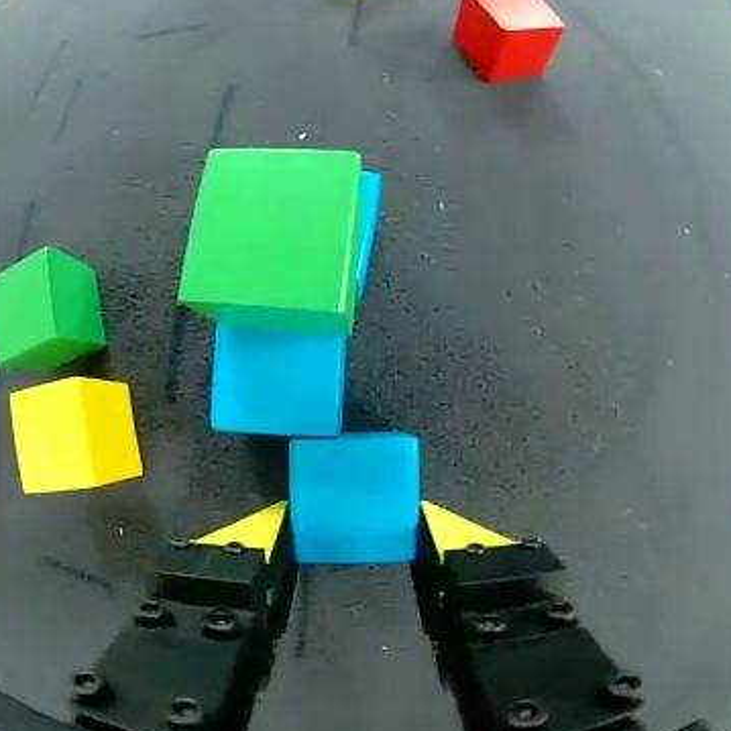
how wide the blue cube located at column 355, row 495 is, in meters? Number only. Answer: 0.031
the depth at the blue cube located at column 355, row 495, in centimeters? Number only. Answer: 9.8
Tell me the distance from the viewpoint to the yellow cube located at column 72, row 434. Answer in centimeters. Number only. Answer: 9.6
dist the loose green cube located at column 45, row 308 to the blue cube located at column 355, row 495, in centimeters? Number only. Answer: 10.1
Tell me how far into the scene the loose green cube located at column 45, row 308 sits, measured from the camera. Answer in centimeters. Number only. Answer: 10.0
